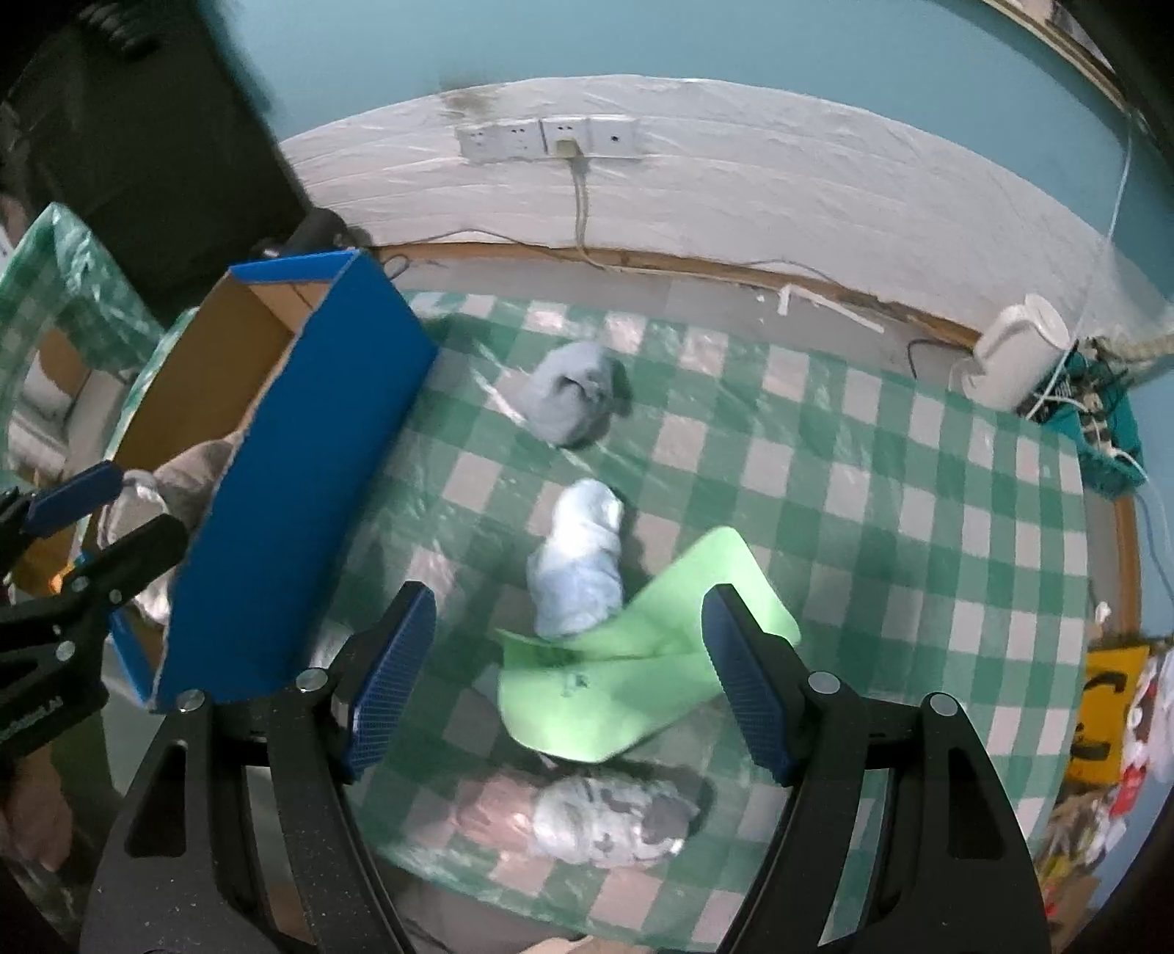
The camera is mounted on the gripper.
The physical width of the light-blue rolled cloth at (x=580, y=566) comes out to 49 mm.
